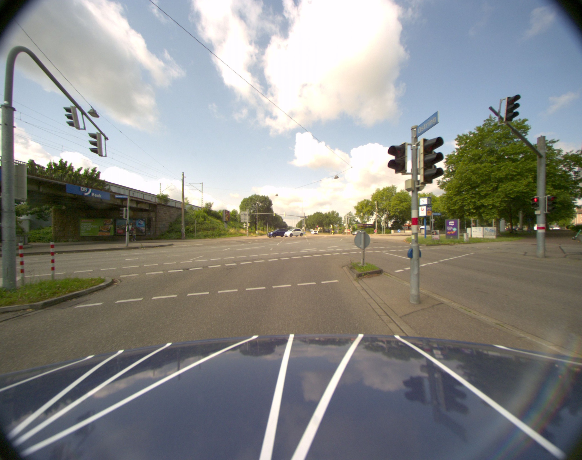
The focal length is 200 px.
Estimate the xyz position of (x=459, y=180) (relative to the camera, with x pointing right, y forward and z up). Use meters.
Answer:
(26.41, 32.33, 8.21)

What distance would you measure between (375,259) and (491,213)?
32.6 meters

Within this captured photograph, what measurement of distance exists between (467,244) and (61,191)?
129ft

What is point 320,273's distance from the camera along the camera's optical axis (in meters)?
8.05

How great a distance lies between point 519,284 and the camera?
645 centimetres

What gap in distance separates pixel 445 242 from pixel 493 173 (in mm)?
13480

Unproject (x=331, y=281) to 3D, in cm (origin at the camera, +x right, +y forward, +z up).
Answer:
(132, 679, -165)

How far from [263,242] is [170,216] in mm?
25245

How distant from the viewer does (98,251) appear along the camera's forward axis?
14.9 metres

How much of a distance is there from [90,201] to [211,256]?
86.7 ft

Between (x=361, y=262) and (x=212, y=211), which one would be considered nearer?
(x=361, y=262)

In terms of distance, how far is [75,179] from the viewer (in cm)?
3895

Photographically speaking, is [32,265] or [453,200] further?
[453,200]

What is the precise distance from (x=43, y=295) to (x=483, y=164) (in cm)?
3849

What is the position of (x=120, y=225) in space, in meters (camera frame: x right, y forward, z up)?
(-26.41, 31.44, 1.03)

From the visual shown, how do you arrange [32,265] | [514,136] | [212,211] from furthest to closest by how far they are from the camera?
[212,211] → [32,265] → [514,136]

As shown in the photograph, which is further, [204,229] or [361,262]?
[204,229]

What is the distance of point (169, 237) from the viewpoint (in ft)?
117

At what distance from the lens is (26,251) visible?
14475mm

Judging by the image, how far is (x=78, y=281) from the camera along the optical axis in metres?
6.85

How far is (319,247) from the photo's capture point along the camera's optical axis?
19.0m

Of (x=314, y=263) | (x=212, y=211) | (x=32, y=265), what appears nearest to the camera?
(x=32, y=265)

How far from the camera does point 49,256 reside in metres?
13.2
